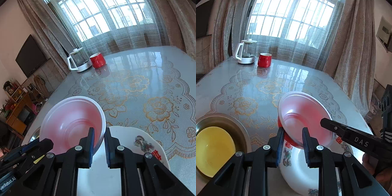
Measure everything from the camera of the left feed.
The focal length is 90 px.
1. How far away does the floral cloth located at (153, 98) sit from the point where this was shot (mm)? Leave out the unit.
244
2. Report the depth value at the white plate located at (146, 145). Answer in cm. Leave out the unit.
12.4
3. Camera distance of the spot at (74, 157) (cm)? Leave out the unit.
6.1
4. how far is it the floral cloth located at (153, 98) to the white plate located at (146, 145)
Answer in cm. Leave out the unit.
16.8
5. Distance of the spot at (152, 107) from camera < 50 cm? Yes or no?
Yes
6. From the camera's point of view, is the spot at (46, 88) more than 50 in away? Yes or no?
Yes
